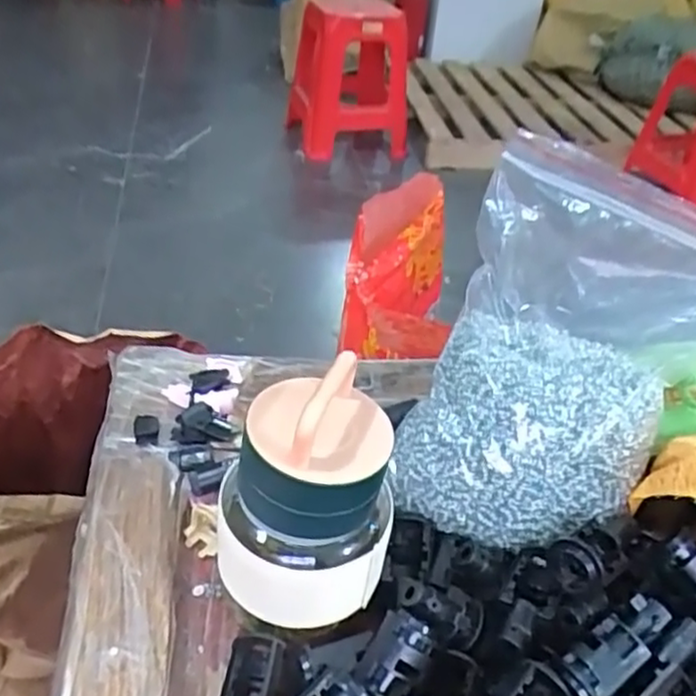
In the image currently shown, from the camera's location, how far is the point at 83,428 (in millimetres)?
807

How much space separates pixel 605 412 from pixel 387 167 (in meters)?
2.157

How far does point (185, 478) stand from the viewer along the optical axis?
0.376 metres

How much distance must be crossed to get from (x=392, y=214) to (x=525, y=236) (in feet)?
1.418

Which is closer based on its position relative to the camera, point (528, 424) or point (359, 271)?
point (528, 424)

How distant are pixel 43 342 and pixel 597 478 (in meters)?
0.621

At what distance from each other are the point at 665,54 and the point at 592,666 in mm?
2671

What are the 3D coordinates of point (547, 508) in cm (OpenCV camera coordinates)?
(9.4, 7.6, 32.7)

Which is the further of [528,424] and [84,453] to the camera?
[84,453]

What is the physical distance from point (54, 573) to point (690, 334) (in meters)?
0.563

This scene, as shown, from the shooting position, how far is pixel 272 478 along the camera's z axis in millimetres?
265

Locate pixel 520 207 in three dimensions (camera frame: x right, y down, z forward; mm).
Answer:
(86, -70, 346)

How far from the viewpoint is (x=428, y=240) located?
0.772 m

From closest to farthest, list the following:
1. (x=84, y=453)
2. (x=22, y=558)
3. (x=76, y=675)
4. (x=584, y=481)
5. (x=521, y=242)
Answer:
(x=76, y=675)
(x=584, y=481)
(x=521, y=242)
(x=22, y=558)
(x=84, y=453)

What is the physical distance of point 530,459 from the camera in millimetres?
323

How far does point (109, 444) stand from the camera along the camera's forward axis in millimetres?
387

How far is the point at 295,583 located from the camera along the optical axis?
0.935ft

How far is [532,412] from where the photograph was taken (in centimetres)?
32.3

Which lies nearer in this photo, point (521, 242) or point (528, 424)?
point (528, 424)

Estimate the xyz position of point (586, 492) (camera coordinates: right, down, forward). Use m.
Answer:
(0.112, 0.068, 0.326)

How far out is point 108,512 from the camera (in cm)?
35.0

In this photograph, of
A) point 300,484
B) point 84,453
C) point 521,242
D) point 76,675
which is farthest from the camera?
point 84,453

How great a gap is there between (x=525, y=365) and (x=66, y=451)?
636 mm
